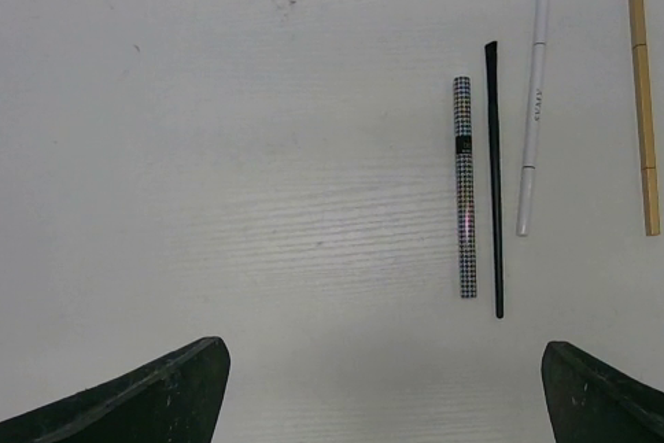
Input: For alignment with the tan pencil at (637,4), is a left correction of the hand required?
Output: no
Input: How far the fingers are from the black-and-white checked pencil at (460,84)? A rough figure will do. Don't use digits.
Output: twenty-one centimetres
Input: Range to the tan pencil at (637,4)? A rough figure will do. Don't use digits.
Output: thirty-one centimetres
